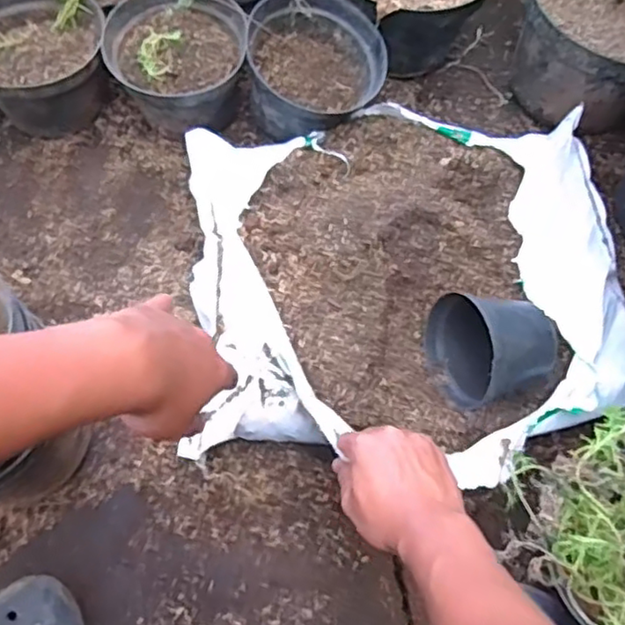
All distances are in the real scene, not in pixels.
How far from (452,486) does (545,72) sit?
0.553m

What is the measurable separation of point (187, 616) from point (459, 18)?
0.730 metres

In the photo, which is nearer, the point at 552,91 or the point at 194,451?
the point at 194,451

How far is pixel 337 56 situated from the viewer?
831 millimetres

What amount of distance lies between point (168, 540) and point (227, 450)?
101 mm

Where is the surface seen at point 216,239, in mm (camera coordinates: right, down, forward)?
(-105, -79, 708)

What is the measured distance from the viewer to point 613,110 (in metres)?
0.821

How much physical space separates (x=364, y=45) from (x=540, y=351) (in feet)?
1.411

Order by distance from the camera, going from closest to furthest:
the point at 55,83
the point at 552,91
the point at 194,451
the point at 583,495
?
the point at 583,495
the point at 194,451
the point at 55,83
the point at 552,91

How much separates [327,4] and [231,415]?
53.2cm

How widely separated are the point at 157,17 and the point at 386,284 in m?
0.444

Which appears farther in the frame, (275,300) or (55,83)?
(55,83)

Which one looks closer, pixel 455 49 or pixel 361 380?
pixel 361 380

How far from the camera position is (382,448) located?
0.534 metres

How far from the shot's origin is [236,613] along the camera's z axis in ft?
2.020

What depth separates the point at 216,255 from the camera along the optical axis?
2.321 feet

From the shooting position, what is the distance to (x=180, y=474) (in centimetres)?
66.3

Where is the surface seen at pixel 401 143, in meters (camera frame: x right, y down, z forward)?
(0.111, -0.209, 0.798)

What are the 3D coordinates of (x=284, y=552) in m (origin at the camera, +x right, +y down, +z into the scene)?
(-0.027, 0.231, 0.642)

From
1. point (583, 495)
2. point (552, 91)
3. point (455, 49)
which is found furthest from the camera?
point (455, 49)

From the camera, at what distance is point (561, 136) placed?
0.787 metres

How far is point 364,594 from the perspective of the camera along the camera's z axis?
632 mm

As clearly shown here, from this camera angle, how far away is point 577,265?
0.736 m
